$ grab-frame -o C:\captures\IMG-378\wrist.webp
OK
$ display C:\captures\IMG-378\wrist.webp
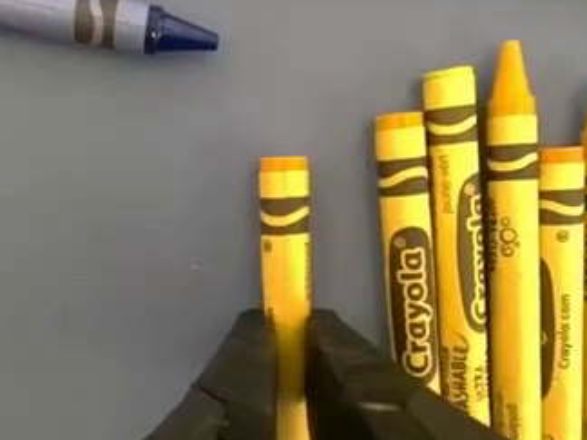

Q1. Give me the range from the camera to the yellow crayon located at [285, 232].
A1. 10.2 cm

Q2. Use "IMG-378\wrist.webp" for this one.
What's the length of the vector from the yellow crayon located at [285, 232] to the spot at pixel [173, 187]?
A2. 2.2 cm

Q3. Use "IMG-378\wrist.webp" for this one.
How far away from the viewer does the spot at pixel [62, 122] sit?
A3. 10.0 cm

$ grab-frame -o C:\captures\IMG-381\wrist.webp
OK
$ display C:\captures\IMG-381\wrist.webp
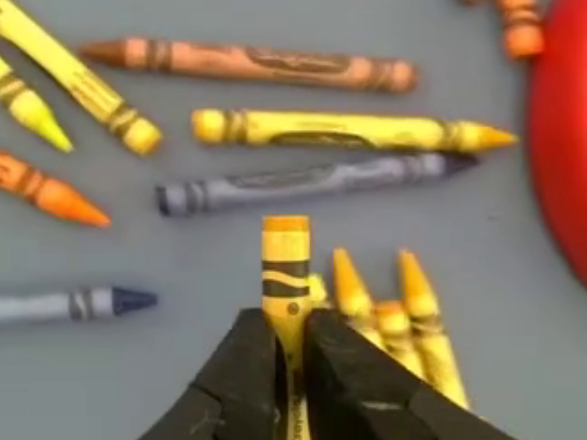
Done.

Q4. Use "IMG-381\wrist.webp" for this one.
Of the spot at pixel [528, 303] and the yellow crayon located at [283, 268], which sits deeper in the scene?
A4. the spot at pixel [528, 303]

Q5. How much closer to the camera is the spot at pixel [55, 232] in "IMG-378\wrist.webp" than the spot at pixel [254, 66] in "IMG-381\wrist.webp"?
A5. 5.9 cm

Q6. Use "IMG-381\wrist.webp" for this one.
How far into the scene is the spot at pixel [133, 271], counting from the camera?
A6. 15.8 cm

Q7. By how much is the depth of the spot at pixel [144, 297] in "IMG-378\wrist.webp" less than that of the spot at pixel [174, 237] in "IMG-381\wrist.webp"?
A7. 5.6 cm

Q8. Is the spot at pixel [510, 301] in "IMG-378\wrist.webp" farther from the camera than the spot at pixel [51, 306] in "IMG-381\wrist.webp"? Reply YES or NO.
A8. NO

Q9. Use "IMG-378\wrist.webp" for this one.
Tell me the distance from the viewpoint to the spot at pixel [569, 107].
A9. 11.7 cm

